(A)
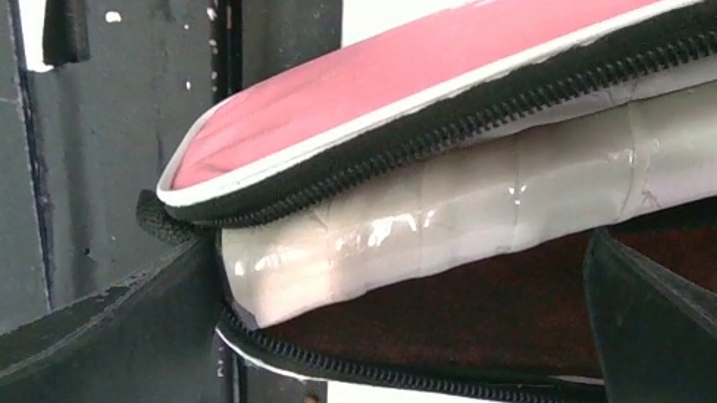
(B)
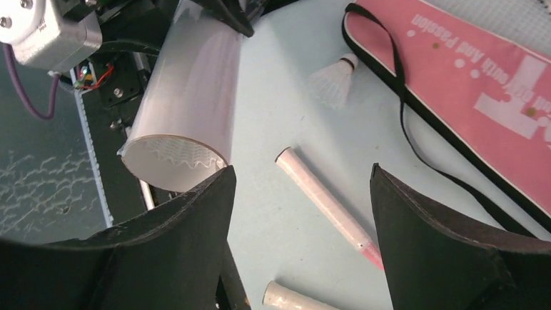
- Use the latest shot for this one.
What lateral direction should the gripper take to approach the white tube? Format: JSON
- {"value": "left"}
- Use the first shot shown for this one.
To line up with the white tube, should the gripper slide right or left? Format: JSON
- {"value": "right"}
